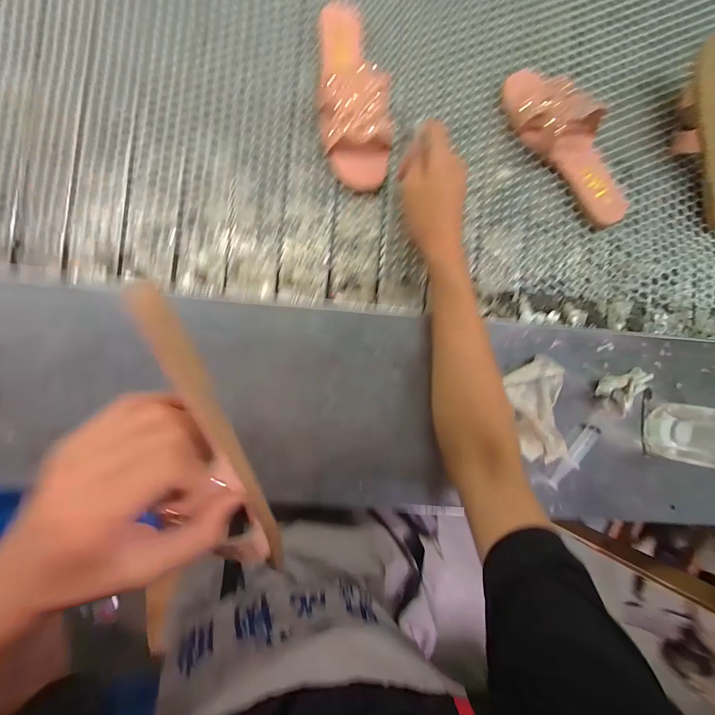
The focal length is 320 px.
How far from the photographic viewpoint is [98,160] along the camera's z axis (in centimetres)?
40.8

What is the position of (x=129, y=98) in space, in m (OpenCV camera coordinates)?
(-0.293, -0.333, 0.412)

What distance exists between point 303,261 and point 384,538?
0.405 meters

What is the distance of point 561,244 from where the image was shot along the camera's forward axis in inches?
17.77

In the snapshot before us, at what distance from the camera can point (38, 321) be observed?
14.57 inches

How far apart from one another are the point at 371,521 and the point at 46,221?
1.927ft

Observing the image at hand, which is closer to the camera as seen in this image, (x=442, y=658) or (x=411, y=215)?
(x=411, y=215)

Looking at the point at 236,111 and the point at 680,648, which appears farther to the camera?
the point at 680,648

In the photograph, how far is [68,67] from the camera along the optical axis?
0.414 m

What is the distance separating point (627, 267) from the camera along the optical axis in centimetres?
45.0

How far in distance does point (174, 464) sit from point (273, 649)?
0.269 m

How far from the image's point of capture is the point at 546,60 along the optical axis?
0.458 metres

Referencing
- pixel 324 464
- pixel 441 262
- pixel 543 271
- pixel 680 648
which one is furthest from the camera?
pixel 680 648

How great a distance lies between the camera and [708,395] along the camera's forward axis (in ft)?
1.313

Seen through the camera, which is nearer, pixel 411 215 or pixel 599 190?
pixel 411 215

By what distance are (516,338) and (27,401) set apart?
22.84 inches

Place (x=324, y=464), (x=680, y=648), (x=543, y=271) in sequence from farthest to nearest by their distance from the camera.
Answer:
(x=680, y=648) → (x=543, y=271) → (x=324, y=464)

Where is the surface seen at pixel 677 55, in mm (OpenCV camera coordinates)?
(475, -449, 476)

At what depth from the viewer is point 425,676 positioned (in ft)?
0.761

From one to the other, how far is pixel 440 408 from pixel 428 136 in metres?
0.294

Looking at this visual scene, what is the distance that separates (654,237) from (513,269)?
0.215m

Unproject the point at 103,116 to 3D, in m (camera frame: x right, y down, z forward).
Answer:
(-0.325, -0.309, 0.410)

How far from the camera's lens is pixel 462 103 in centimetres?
44.2
